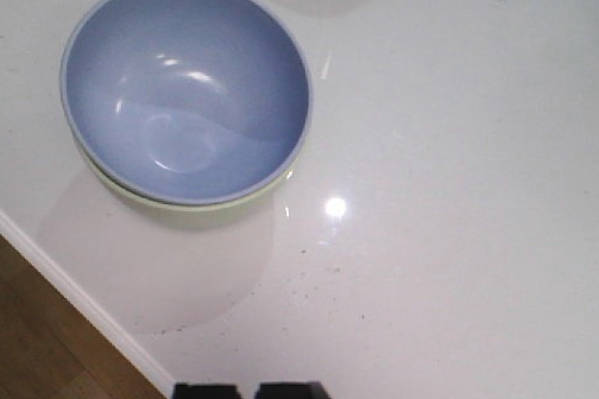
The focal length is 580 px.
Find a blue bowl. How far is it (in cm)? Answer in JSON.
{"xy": [187, 94], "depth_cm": 37.1}
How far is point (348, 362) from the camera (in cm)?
33.2
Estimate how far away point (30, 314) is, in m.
1.182
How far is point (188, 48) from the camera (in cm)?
36.1
